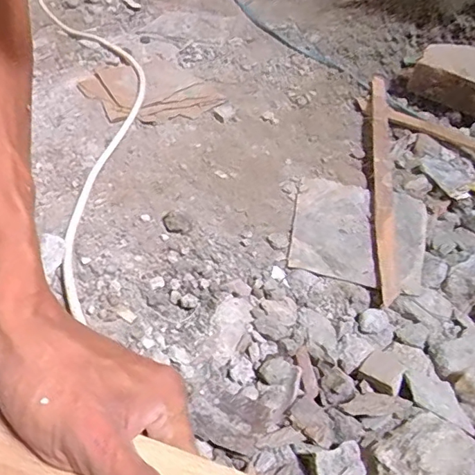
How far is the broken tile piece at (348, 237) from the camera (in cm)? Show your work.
Edge pixels: (292, 223), (425, 247)
Actual size ≈ 15.1 cm
Size in pixels = √((425 - 292)² + (247 - 223)²) = 135 px
Focal length ≈ 490 px
Distance = focal length · actual size / size in pixels = 490 · 15.1 / 135 = 54.8 cm
